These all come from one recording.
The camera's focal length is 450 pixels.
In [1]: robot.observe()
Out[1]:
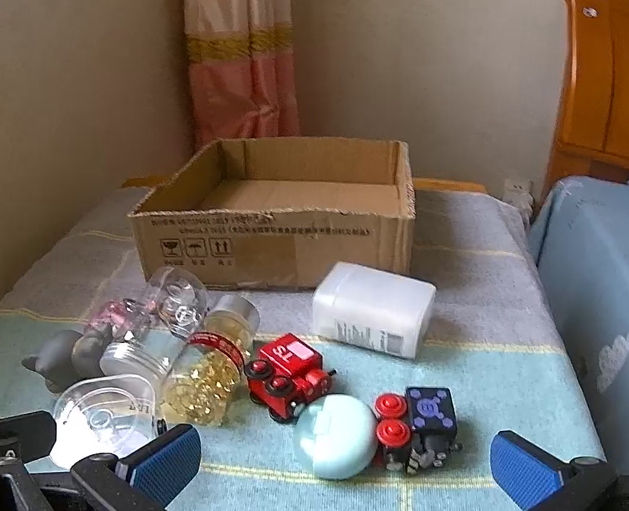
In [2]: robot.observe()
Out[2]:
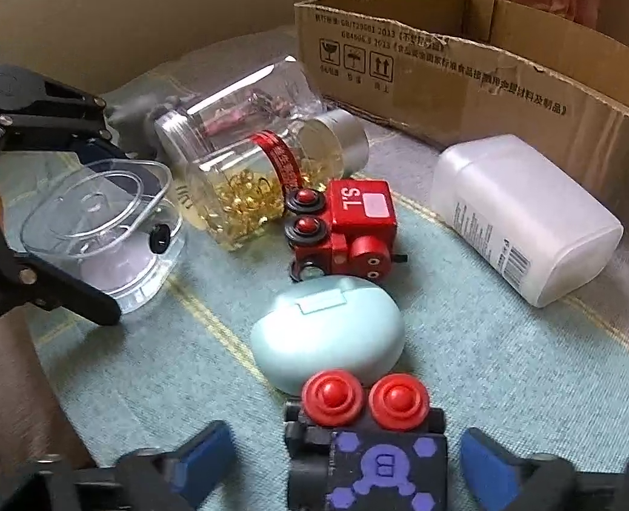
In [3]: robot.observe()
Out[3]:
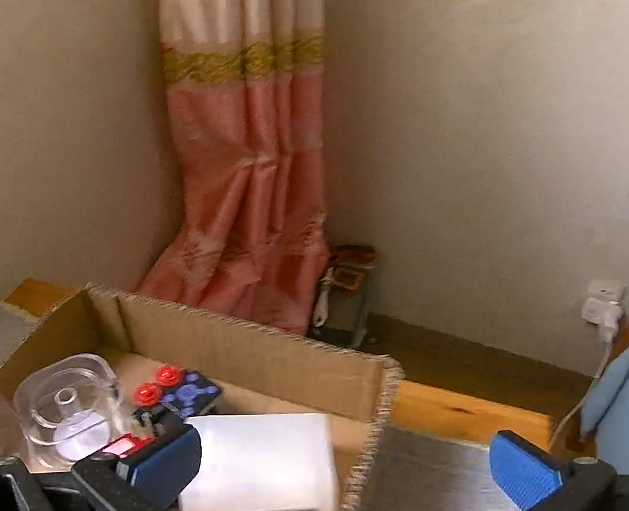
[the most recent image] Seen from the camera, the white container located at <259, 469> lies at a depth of 8.7 in.
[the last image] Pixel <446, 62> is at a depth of 31.4 in.
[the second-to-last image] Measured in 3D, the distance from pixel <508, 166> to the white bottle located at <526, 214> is 1.3 in.
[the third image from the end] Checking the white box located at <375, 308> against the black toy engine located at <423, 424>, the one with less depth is the black toy engine.
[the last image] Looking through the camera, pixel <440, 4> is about 29.4 in away.
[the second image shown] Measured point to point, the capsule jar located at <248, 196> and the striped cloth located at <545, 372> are 6.3 in apart.
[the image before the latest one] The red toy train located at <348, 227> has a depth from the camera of 7.8 in.
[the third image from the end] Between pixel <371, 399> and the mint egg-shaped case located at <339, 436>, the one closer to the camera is the mint egg-shaped case located at <339, 436>.
